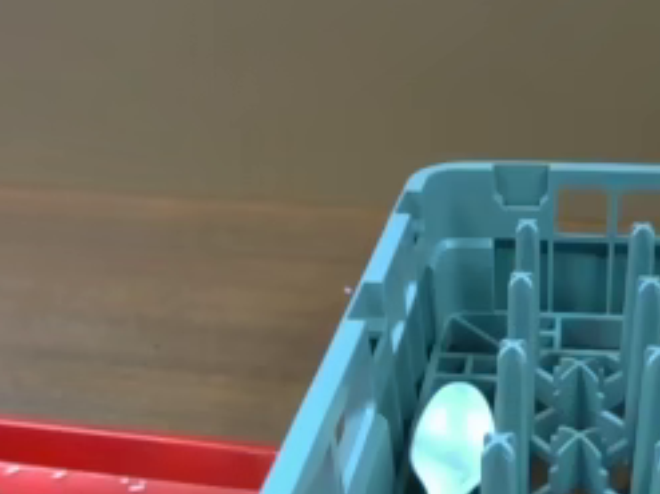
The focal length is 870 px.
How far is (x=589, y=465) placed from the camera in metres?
0.345

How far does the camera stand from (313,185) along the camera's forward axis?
2.228 feet

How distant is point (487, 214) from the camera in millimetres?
444

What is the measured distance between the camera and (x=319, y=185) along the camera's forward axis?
0.677m

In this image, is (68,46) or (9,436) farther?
(68,46)

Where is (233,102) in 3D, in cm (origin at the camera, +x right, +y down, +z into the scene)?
(-6.9, -10.8, 67.0)

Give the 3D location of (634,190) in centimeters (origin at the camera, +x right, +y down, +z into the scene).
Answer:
(15.5, -2.9, 42.3)

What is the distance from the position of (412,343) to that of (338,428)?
0.352 ft

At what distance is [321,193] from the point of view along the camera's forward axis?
2.232ft

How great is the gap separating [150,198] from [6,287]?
0.506ft

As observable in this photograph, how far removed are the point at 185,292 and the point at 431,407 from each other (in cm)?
25.7

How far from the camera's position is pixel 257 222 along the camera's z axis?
0.662 metres

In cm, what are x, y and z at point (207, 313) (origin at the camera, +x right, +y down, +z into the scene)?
(-7.1, 4.0, 54.4)

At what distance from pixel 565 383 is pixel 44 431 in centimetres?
23.8

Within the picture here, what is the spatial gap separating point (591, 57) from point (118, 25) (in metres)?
0.348

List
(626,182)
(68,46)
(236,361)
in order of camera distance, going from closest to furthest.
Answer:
(626,182) → (236,361) → (68,46)

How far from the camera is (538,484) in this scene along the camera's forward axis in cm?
35.8

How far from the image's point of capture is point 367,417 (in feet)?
1.033

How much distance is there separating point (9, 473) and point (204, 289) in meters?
0.183

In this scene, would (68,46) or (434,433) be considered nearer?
(434,433)

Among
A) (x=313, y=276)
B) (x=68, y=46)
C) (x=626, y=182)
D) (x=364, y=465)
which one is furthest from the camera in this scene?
(x=68, y=46)

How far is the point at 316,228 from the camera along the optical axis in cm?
64.2

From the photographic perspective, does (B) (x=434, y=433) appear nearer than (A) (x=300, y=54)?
Yes
